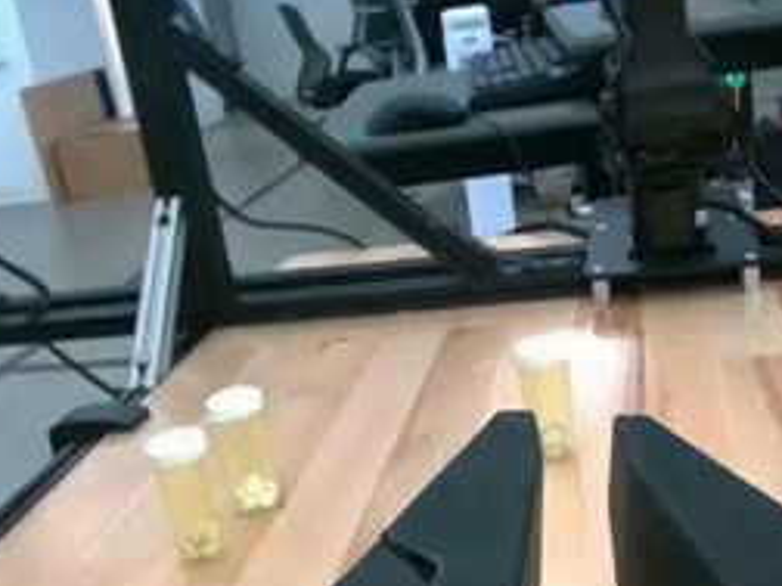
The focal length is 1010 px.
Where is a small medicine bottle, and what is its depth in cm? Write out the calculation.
Position in the image: (175, 448)
Endpoints: (173, 428), (199, 559)
Size in pixels = √((199 - 173)² + (559 - 428)²) = 134 px
Real size ≈ 6.4 cm
Distance = focal length × real size / size in pixels = 1010 × 6.4 / 134 = 48.2 cm
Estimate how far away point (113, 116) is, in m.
4.959
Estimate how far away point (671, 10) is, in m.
0.670
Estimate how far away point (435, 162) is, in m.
1.139
